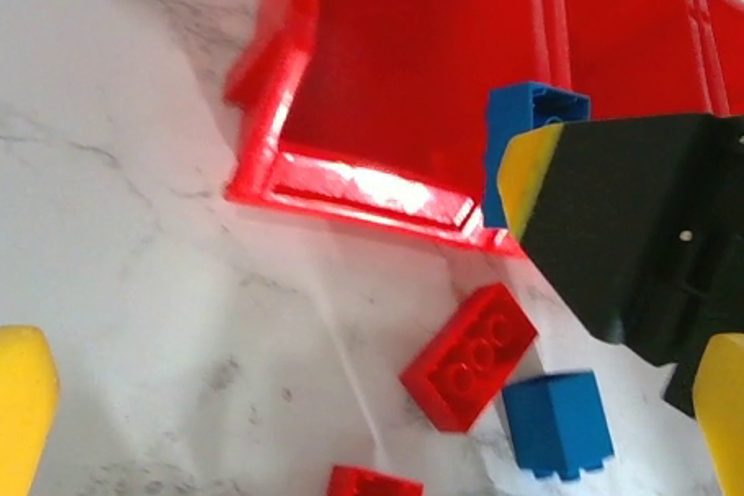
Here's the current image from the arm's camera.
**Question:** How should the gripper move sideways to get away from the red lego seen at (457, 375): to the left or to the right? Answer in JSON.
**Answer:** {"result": "left"}

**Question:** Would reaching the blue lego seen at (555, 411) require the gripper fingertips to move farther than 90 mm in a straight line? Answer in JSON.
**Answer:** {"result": true}

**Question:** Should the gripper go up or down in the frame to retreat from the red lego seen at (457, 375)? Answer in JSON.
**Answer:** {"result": "up"}

